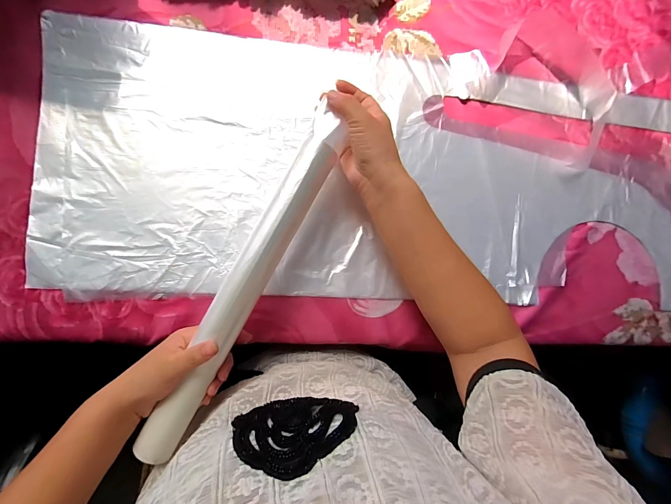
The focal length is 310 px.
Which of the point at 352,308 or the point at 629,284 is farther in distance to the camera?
the point at 629,284

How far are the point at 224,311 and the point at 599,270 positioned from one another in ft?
1.583

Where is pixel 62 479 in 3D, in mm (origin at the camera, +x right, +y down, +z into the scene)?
(-233, 194, 265)

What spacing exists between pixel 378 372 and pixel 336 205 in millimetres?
224

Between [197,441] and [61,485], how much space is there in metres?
0.129

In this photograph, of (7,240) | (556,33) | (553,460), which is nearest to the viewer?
(553,460)

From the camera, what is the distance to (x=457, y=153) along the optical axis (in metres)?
0.408

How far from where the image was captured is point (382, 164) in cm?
30.1

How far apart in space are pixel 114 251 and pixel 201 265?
0.096m

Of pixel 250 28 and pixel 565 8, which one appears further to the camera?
pixel 565 8

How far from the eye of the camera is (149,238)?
0.359 metres

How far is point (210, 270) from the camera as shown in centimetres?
36.5

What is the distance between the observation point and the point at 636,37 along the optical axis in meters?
0.437

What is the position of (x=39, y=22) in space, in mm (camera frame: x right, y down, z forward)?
(-327, -253, 344)

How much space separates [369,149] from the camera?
301 mm

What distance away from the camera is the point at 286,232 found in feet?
1.069

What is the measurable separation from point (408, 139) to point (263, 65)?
0.202m

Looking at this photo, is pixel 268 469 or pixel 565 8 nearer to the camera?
pixel 268 469

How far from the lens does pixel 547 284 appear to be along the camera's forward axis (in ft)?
1.327

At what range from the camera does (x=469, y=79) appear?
15.92 inches

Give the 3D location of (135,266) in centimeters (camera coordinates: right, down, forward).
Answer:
(-22.8, 1.6, 35.6)

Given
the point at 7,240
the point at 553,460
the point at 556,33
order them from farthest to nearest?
the point at 556,33, the point at 7,240, the point at 553,460

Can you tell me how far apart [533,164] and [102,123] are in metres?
0.533
